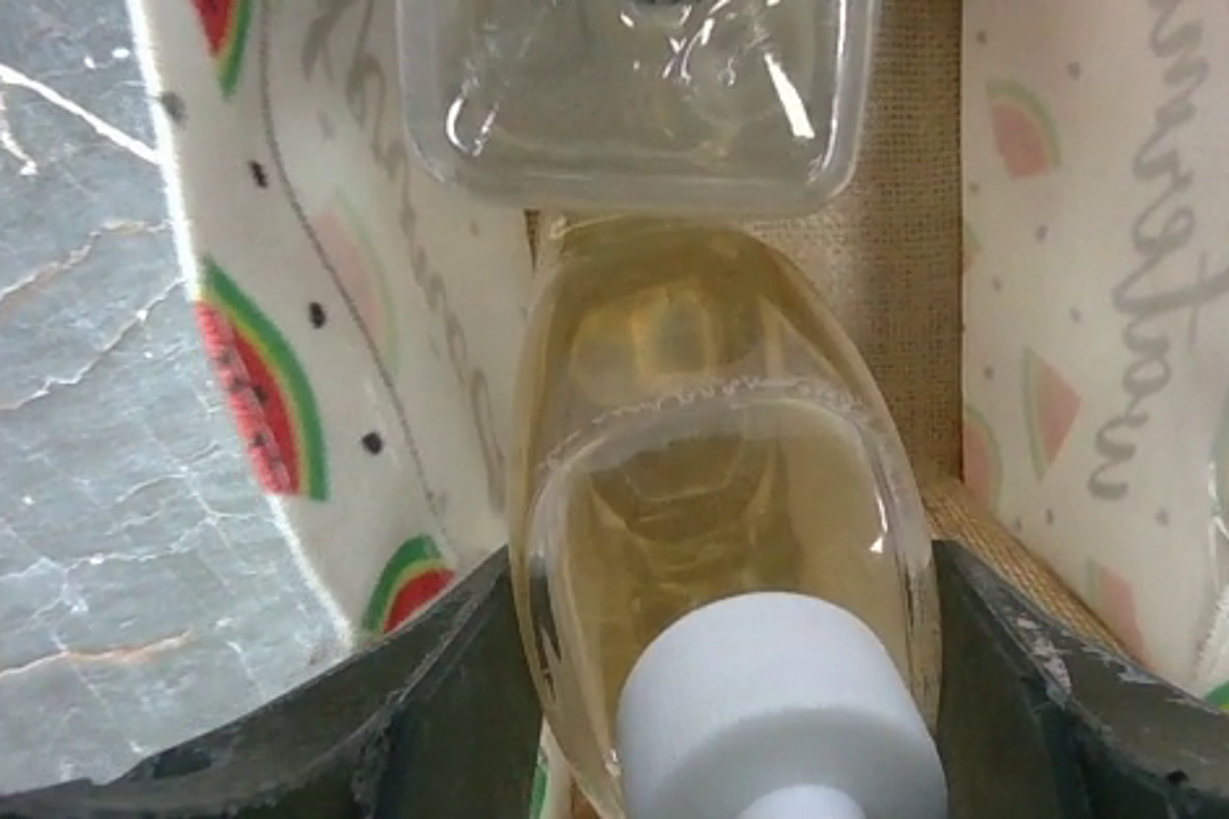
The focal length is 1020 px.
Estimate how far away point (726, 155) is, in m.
0.100
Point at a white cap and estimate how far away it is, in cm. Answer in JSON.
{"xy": [776, 752], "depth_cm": 9.3}
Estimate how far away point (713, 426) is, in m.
0.119
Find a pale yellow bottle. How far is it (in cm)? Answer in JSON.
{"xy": [724, 582], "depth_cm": 11.5}
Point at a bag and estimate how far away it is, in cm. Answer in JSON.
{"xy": [1152, 243], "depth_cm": 20.1}
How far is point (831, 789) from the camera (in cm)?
9.4
